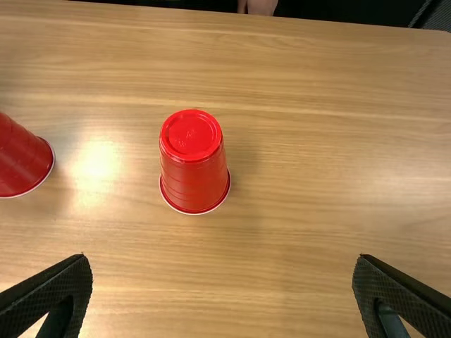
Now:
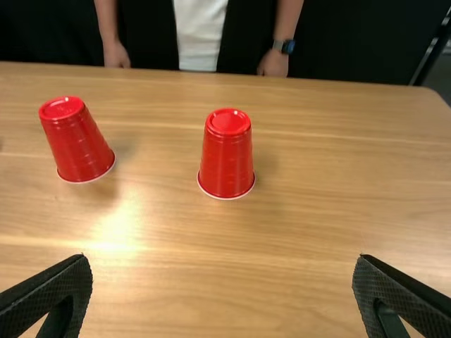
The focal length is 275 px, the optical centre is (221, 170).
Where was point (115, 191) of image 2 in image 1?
[57, 208]
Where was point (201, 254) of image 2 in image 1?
[165, 292]
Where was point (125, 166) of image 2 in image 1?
[68, 168]
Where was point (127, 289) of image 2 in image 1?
out of view
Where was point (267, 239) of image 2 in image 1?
[242, 267]
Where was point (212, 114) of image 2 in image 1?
[169, 122]
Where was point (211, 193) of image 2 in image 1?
[177, 207]
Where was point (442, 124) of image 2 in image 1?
out of view
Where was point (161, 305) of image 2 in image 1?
out of view
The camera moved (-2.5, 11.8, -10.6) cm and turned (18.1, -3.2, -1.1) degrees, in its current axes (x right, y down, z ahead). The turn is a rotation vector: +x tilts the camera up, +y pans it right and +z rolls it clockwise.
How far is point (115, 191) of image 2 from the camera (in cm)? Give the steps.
In image 1: (57, 208)
Lens distortion: small
Without the rotation = (57, 208) rotated by (-18.1, 3.2, 1.1) degrees = (61, 298)
Disparity in y = 298 - 191 = 107 px
Pixels from centre = 298 - 170 = 128 px
Depth = (focal length * move down - pixels from centre * move ahead) / disparity = (275 * 11.8 - 128 * (-10.6)) / 107 = (3245 - (-1356.8)) / 107 = 4601.8 / 107 = 43.0 cm
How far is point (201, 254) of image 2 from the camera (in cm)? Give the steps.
In image 1: (165, 292)
Lens distortion: small
Without the rotation = (165, 292) rotated by (-18.1, 3.2, 1.1) degrees = (166, 414)
Disparity in y = 414 - 254 = 160 px
Pixels from centre = 414 - 170 = 244 px
Depth = (focal length * move down - pixels from centre * move ahead) / disparity = (275 * 11.8 - 244 * (-10.6)) / 160 = (3245 - (-2586.4)) / 160 = 5831.4 / 160 = 36.4 cm
